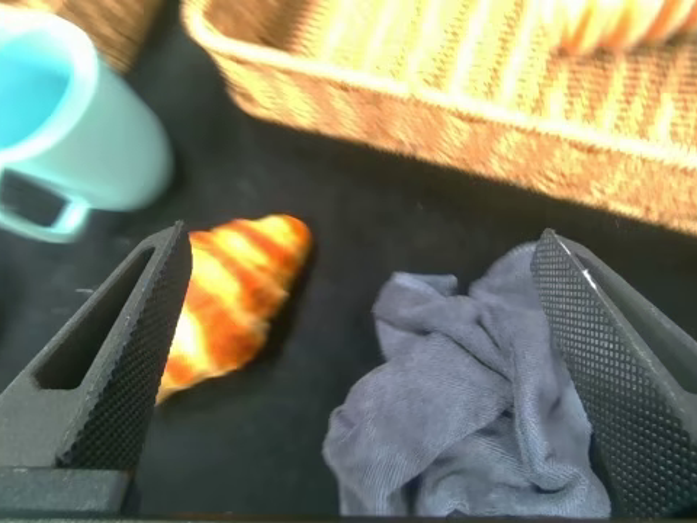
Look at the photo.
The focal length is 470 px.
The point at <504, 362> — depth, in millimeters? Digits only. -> 218
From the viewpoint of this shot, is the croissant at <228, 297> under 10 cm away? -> No
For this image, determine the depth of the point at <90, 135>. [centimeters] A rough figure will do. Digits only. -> 23
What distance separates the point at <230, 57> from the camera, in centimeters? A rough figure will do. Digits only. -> 25
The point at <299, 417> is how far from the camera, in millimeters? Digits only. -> 258
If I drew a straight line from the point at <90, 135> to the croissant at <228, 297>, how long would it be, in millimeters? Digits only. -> 107
